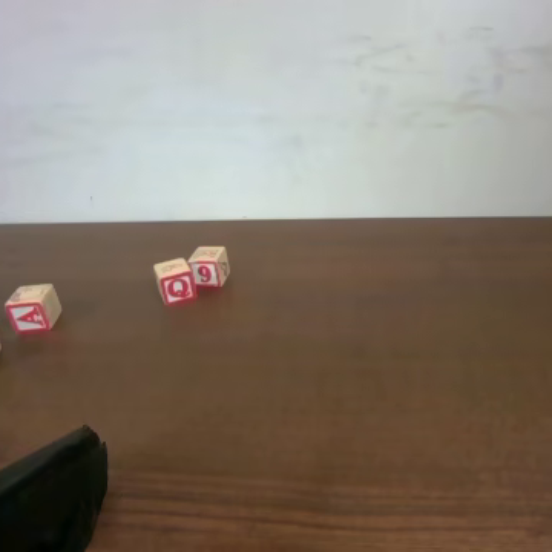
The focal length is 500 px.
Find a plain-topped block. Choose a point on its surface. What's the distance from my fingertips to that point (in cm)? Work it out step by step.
Where the fingertips would meet: at (341, 457), depth ≈ 9.5 cm
Plain-topped block: at (34, 301), depth ≈ 41.9 cm
Ahead = object depth - fingertip depth = 41.9 - 9.5 = 32.4 cm
Right of the fingertips ≈ -26.1 cm
Down from the fingertips ≈ -1.2 cm
Total distance = √(ahead² + right² + down²) = √(32.4² + (-26.1)² + (-1.2)²) = 41.6 cm
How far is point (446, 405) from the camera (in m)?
0.341
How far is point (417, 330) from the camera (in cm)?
41.7
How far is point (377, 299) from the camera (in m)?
0.460
